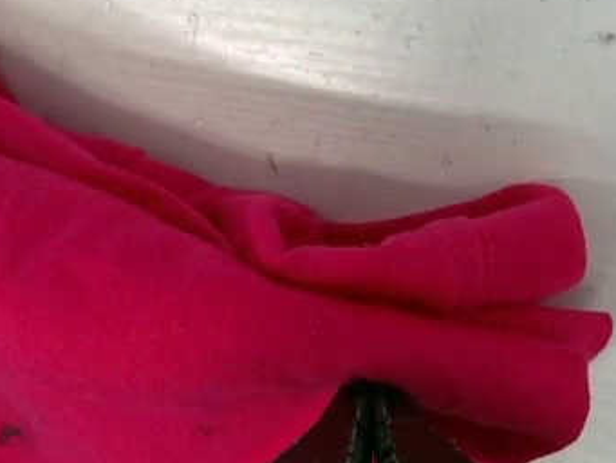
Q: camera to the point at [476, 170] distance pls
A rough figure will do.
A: 141 millimeters
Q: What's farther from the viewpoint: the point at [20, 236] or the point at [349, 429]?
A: The point at [20, 236]
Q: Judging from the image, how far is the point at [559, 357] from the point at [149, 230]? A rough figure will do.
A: 80 millimeters
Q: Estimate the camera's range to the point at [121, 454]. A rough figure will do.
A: 168 millimeters
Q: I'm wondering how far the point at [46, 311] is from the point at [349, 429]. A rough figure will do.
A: 63 millimeters
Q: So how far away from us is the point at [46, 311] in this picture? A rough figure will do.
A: 132 millimeters
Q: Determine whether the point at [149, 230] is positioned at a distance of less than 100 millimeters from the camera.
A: No
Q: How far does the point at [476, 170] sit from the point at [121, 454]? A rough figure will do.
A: 104 millimeters
